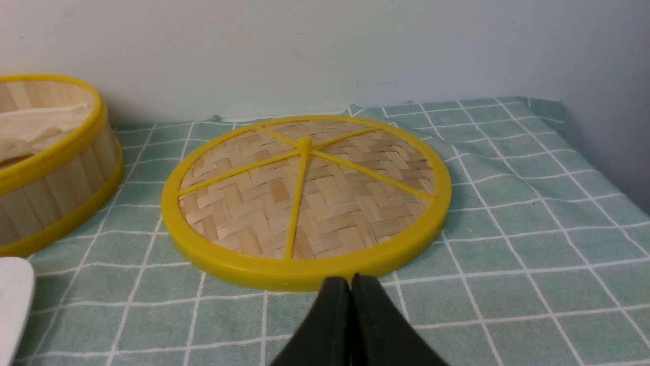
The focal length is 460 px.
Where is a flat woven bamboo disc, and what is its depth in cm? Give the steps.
Location: (304, 203)
Edges: (162, 213), (451, 194)
Size in the image = √((451 - 162)² + (213 - 194)²) = 290 px
True size ≈ 22.7 cm
Depth = focal length × true size / size in the image = 460 × 22.7 / 290 = 36.0 cm
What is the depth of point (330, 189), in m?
0.364
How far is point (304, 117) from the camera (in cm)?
49.1
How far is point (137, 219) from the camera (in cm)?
38.1
